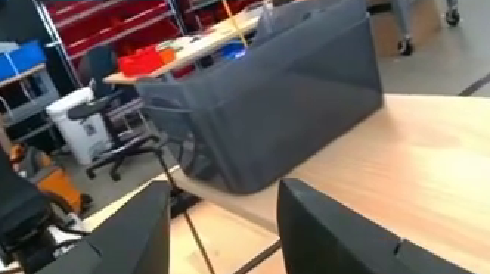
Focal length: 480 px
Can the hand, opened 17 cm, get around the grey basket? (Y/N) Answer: Y
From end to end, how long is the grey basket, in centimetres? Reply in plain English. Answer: Around 19.9 cm long.
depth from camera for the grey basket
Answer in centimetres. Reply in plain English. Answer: I'd estimate 37.1 cm.
